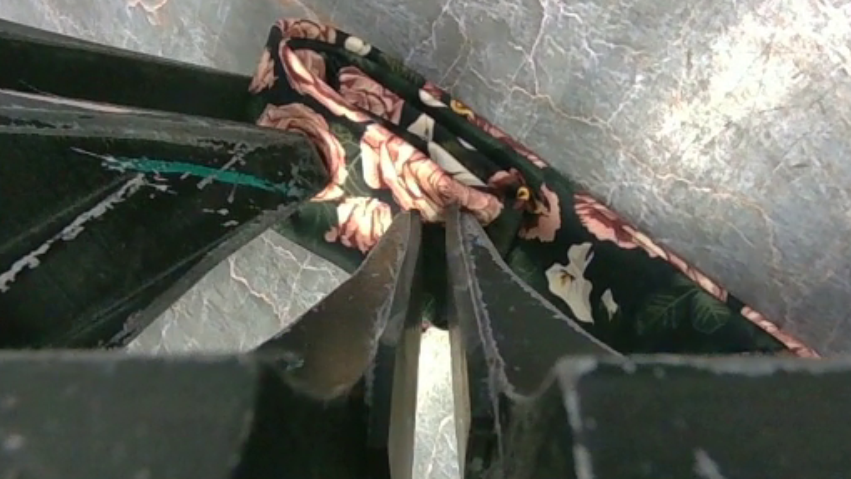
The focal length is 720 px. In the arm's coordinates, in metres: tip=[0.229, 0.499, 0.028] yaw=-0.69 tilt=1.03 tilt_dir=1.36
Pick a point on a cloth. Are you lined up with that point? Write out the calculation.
Cloth: at (412, 151)
Going straight down, the gripper lands at: (434, 226)
Offset right in the picture: about -0.003 m
Offset up in the picture: about 0.016 m
Picture right, in the arm's axes = (cos(yaw), sin(yaw)) = (cos(-0.69), sin(-0.69)) = (0.771, -0.637)
Picture up, in the arm's axes = (-sin(yaw), cos(yaw)) = (0.637, 0.771)
Move = offset right * picture right + offset up * picture up = -0.003 * (0.771, -0.637) + 0.016 * (0.637, 0.771) = (0.008, 0.014) m
Target = tip + move = (0.229, 0.499) + (0.008, 0.014) = (0.237, 0.513) m
Length of the move = sqrt(0.008^2 + 0.014^2) = 0.016 m
Lined up (within 0.02 m)? 0.016 < 0.02, so yes
